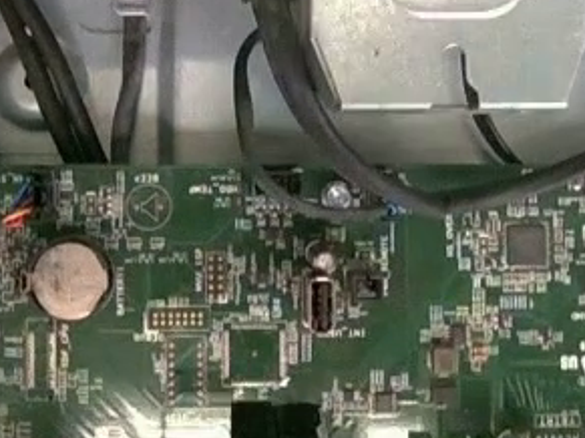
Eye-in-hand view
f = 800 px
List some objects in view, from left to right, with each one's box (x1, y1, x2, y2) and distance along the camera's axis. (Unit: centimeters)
- black cable: [233, 30, 386, 225], 20.7 cm
- black cable: [470, 113, 525, 167], 22.2 cm

